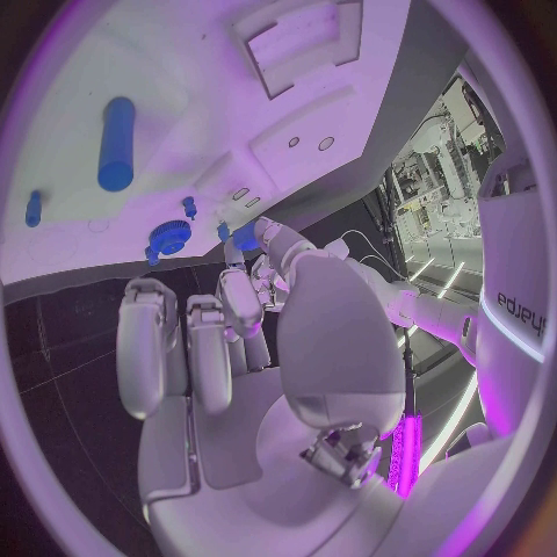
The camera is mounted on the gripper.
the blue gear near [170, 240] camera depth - 0.179 m.
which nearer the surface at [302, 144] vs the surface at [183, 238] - The surface at [302, 144].
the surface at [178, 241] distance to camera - 0.188 m.
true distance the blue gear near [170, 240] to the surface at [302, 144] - 0.191 m.
